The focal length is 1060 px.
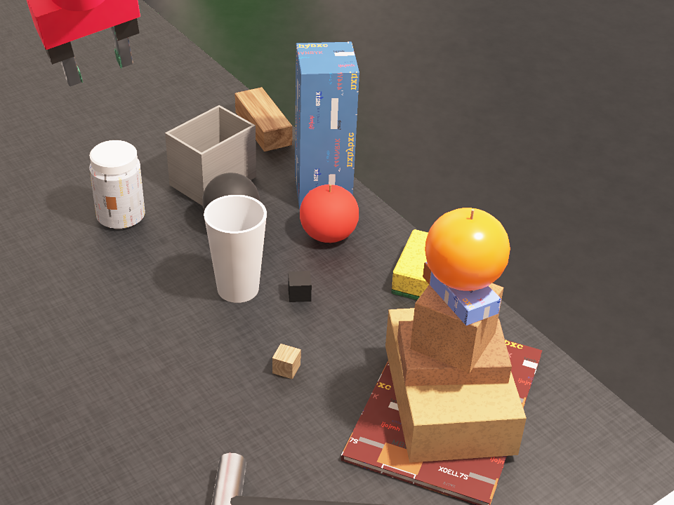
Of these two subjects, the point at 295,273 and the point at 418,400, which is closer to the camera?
the point at 418,400

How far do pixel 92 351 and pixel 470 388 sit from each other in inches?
16.33

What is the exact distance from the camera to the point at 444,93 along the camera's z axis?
3.34 meters

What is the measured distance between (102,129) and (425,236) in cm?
51.0

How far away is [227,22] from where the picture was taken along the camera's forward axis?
3.65 m

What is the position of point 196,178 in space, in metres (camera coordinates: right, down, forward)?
(-0.178, -0.094, 1.344)

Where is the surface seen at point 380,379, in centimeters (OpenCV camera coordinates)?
(4.7, 13.5, 113.1)

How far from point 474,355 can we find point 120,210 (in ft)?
1.66

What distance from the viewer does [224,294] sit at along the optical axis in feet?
4.01

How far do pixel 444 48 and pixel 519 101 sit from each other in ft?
1.25

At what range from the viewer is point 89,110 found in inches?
60.13

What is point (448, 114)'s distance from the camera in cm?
324.5

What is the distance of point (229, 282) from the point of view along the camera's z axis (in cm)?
120.5

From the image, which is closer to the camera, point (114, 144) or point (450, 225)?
point (450, 225)

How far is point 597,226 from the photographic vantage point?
9.332ft

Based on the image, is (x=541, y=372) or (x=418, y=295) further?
(x=418, y=295)

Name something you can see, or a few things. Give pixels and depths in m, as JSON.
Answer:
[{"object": "block", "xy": [264, 118], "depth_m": 1.463}, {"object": "cube", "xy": [286, 361], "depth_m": 1.126}]

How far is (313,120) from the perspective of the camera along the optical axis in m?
1.28
